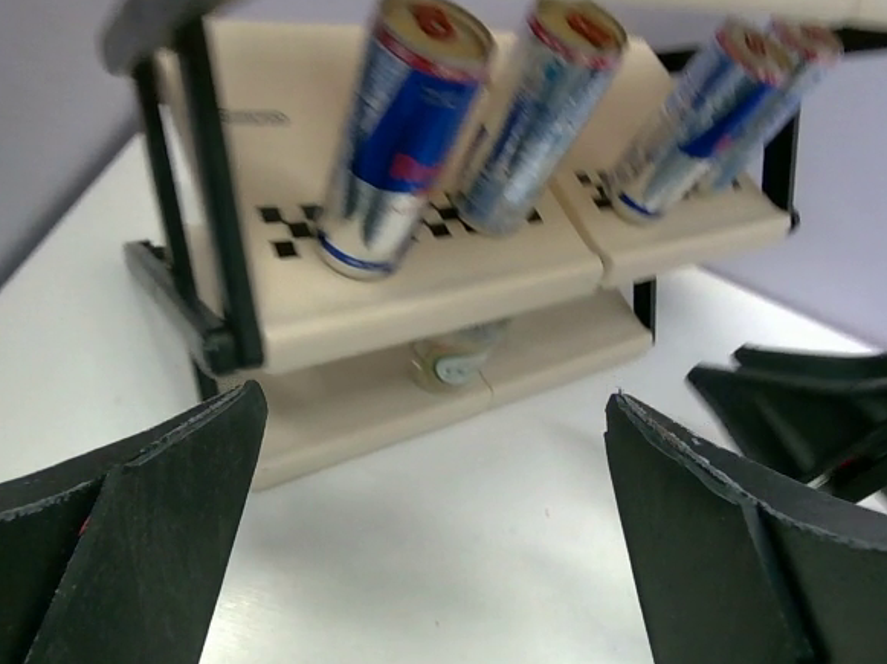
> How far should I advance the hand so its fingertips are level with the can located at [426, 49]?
Approximately 13.4 cm
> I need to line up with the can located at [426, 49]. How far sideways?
Left by 0.7 cm
